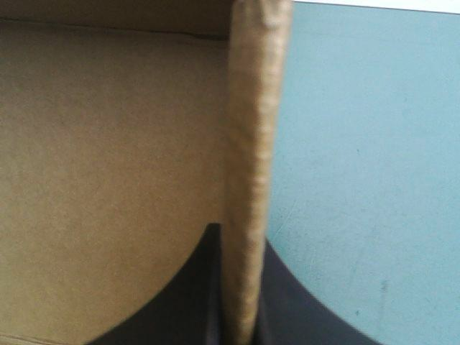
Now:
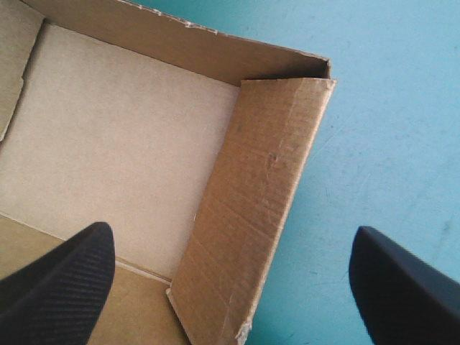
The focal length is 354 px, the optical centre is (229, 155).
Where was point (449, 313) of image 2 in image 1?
on the gripper
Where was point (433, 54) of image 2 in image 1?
[343, 157]
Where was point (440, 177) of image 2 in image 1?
[370, 246]
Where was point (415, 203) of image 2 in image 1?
[355, 269]
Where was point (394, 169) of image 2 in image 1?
[333, 243]
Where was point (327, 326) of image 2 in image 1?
out of view
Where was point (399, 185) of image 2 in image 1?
[339, 255]
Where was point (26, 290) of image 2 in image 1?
on the gripper
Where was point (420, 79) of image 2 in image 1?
[337, 175]
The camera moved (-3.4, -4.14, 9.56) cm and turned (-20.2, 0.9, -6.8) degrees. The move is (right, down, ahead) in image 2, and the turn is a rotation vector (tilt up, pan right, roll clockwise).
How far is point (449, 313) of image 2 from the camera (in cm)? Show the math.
Same point in image 1: it moves with the camera, so can't triangulate
Estimated depth ≈ 7.2 cm
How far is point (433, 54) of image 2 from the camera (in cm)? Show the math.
Same point in image 1: (343, 157)
Lens distortion: small
Corrected for the turn = (343, 157) rotated by (20.2, -0.9, 6.8) degrees = (350, 42)
Parallax in x = 350 - 433 = -83 px
Pixels from centre = 350 - 229 = 121 px
Depth = (focal length · move right - pixels from centre · move ahead) / parallax = (354 · (-3.4) - 121 · 9.56) / (-83) = (-1203.6 - 1156.76) / (-83) = -2360.36 / (-83) = 28.4 cm
